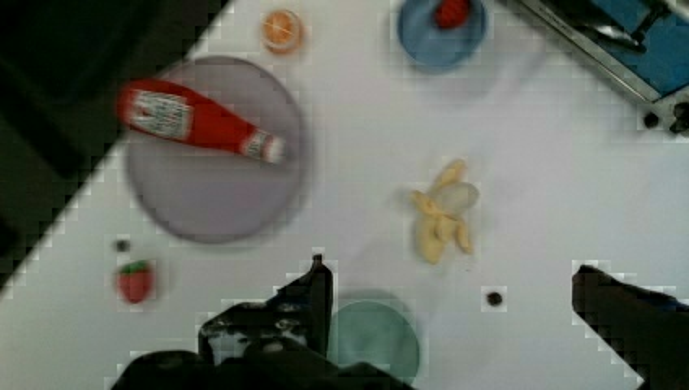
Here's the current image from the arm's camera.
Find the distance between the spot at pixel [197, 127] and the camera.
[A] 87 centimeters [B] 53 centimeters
[B] 53 centimeters
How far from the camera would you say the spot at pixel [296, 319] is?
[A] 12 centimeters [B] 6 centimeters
[A] 12 centimeters
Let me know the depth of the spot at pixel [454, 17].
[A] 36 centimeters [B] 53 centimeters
[B] 53 centimeters
